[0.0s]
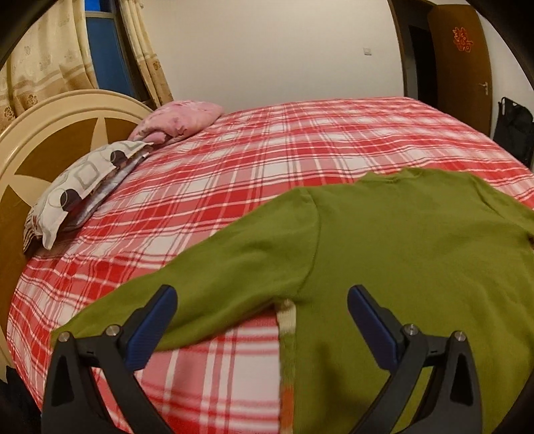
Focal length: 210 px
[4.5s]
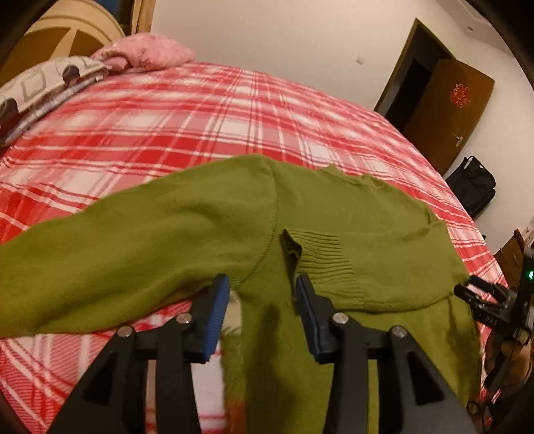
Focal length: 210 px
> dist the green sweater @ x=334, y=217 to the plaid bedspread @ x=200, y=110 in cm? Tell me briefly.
Looks like 30.2 centimetres.
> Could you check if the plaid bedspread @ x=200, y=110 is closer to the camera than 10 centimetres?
no
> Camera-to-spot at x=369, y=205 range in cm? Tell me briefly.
Maybe 26.1 centimetres.
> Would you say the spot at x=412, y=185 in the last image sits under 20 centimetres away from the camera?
no
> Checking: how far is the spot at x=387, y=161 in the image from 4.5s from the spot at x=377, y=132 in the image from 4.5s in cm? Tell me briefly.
Estimated: 32.6 centimetres.
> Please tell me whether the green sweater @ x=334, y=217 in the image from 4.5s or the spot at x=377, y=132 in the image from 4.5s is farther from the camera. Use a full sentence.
The more distant is the spot at x=377, y=132 in the image from 4.5s.
